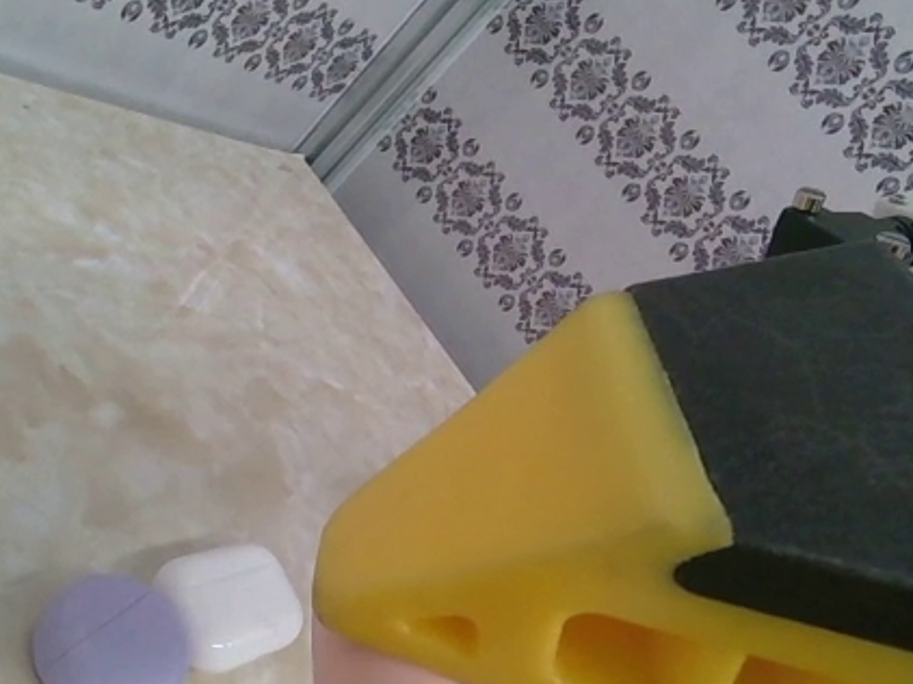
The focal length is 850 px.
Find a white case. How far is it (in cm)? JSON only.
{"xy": [230, 607], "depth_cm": 30.6}
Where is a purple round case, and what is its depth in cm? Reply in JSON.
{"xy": [109, 648], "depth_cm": 25.7}
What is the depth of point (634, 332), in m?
0.074
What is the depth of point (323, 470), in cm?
44.1
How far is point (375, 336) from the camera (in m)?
0.590
